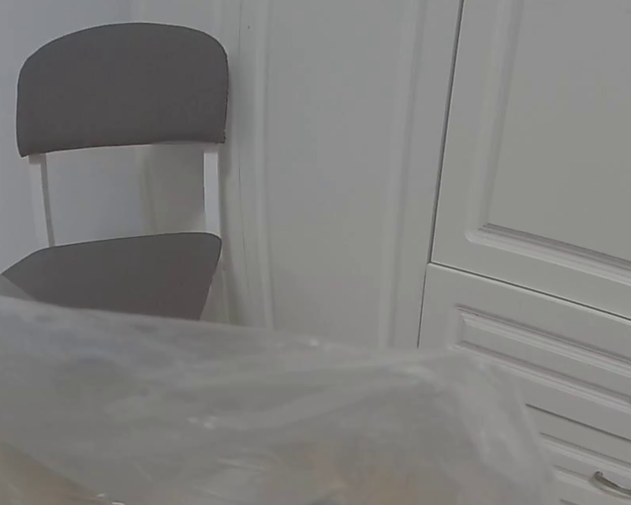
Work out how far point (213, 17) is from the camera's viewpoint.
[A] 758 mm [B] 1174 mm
A
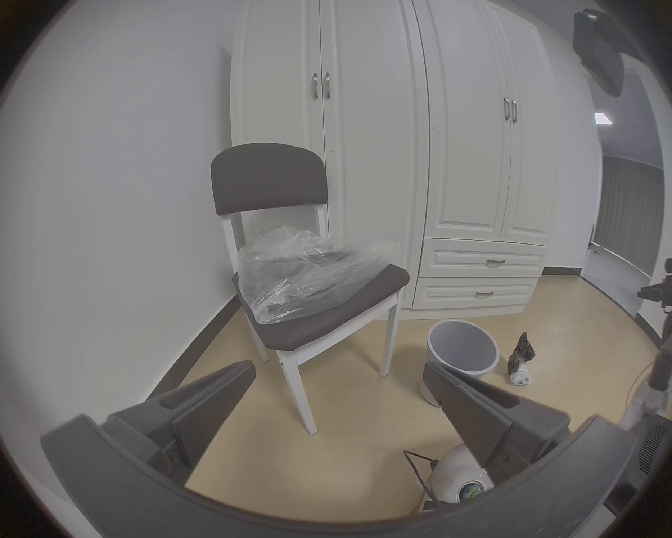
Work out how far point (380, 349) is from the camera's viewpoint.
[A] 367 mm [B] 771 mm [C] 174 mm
B
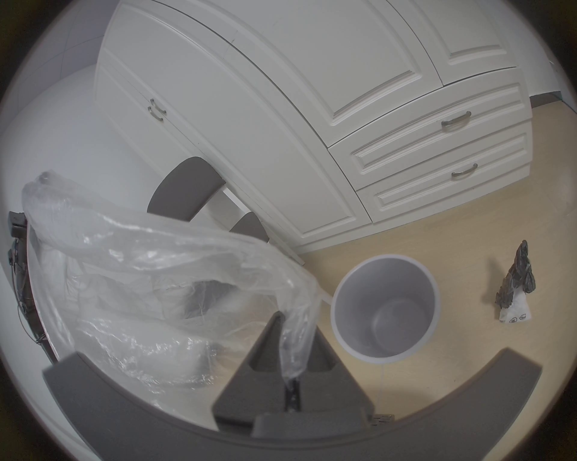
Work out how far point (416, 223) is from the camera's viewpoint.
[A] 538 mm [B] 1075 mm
A
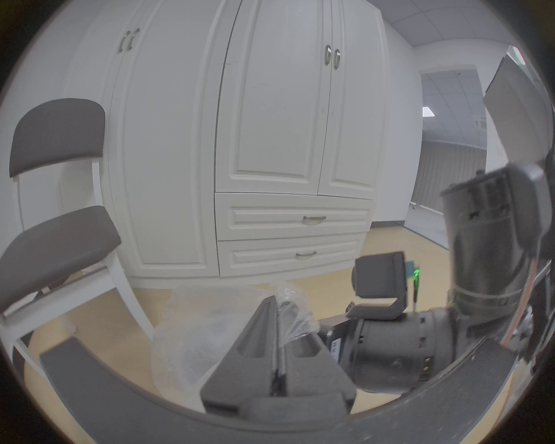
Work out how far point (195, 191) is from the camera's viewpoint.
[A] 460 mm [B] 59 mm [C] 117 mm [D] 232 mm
A
